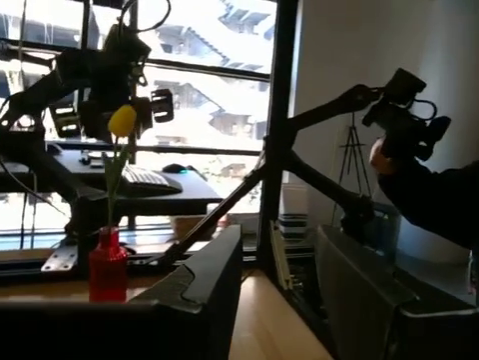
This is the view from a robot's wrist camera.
Query: Do you know how wide the yellow tulip is? Don't use digits.
Result: Five centimetres
